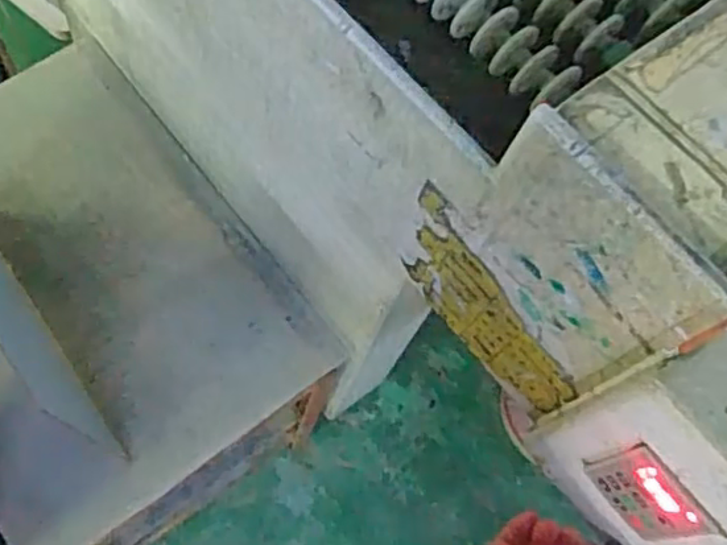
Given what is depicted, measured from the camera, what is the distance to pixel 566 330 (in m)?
0.502

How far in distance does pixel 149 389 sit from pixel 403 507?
64.6 cm

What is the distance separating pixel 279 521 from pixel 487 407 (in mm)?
439

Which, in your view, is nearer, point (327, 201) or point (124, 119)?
point (327, 201)

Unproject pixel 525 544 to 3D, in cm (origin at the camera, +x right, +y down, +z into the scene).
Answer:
(11.8, 20.3, 57.8)

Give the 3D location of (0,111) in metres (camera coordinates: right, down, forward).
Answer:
(-0.500, -0.223, 0.976)

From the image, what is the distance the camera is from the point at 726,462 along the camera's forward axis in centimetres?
42.0

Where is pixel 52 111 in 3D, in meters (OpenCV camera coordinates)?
(-0.432, -0.224, 0.991)

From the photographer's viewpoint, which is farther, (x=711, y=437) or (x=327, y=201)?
(x=327, y=201)

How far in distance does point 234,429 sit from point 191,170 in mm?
348

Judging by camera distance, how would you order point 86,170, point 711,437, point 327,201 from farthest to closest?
point 86,170, point 327,201, point 711,437

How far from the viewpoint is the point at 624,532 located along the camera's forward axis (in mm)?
553

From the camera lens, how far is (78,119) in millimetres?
996

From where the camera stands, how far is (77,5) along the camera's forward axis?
1.020 m

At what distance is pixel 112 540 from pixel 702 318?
980 mm

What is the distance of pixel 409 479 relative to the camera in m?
1.379

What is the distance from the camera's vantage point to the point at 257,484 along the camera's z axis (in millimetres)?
1347

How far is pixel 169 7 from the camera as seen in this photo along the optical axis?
0.722 meters

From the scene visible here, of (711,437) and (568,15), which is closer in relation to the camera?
(711,437)

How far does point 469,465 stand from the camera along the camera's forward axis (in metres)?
1.396

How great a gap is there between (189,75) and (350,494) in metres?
0.834

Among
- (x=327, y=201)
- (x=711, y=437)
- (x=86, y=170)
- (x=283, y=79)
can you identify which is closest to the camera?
(x=711, y=437)

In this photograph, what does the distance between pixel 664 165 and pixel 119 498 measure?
654 mm
